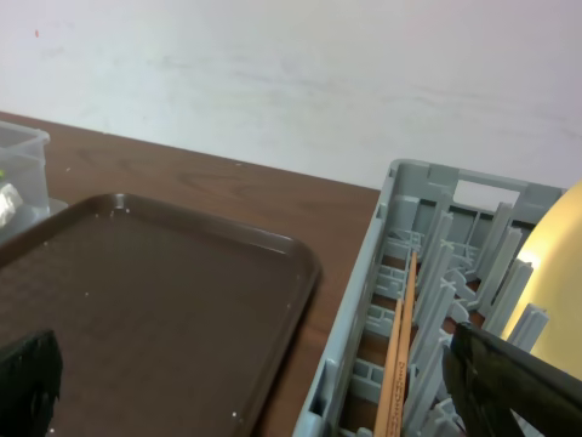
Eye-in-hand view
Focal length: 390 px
> How much does the wrist need to advance for the fingertips to be even with the brown tray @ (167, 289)? Use inches. Just the number.
9.3
> lateral delta fingertips to the brown tray
Use inches.
left 3.0
